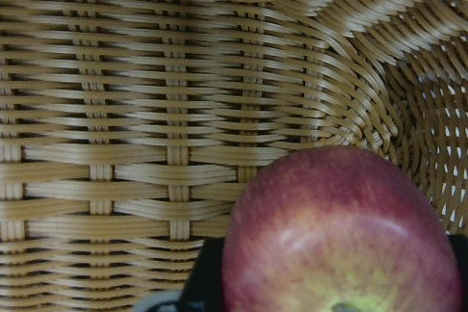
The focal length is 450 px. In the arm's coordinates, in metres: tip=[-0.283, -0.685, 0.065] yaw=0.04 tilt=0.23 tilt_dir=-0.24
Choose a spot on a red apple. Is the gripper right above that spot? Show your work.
Red apple: pixel (335, 242)
Spot straight below the gripper: (333, 254)
Error right in the image ≈ -0.008 m
Error up in the image ≈ 0.021 m
Image right, in the arm's axes = (cos(yaw), sin(yaw)) = (cos(0.04), sin(0.04)) = (0.999, 0.040)
Image up, in the arm's axes = (-sin(yaw), cos(yaw)) = (-0.040, 0.999)
Move = error right × image right + error up × image up = -0.008 × (0.999, 0.040) + 0.021 × (-0.040, 0.999) = (-0.009, 0.021) m
Goal = tip + move = (-0.283, -0.685) + (-0.009, 0.021) = (-0.292, -0.664) m
Distance to move = √((-0.009)² + 0.021²) = 0.023 m
Lined up (within 0.02 m)? 0.023 ≥ 0.02, so no
